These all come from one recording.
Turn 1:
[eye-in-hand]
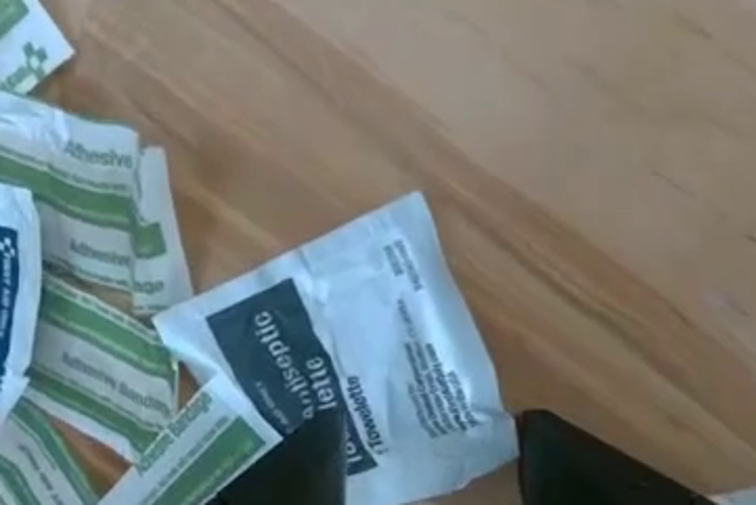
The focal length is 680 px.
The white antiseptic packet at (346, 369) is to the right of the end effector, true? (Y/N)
N
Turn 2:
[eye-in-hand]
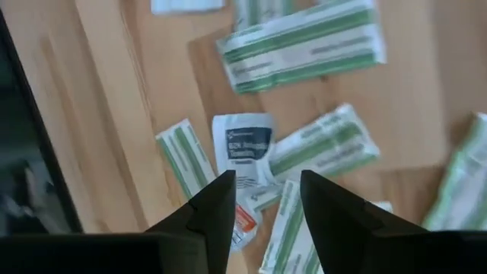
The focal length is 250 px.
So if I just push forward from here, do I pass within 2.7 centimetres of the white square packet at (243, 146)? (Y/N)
Y
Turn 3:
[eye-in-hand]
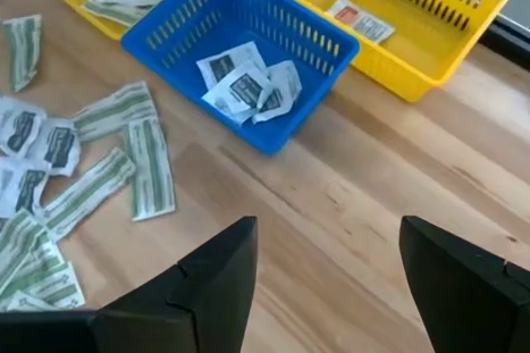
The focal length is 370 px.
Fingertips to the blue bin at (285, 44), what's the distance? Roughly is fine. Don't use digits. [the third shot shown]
twenty-six centimetres
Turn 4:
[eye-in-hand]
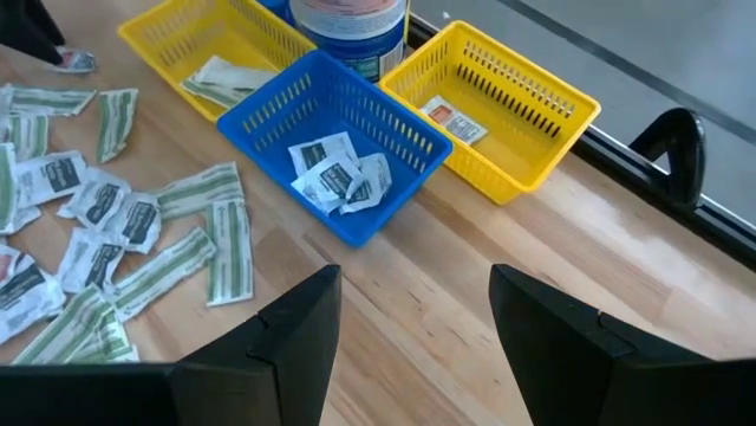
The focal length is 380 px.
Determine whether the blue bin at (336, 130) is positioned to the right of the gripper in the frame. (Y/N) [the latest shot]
N
